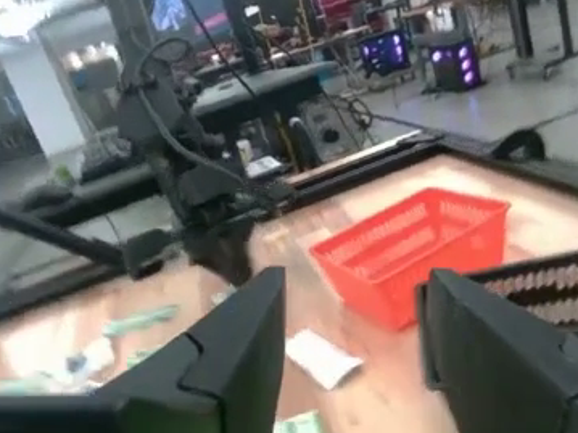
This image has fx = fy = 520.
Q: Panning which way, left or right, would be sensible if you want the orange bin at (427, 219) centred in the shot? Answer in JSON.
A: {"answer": "right"}
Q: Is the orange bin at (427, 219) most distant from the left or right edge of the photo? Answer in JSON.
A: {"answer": "left"}
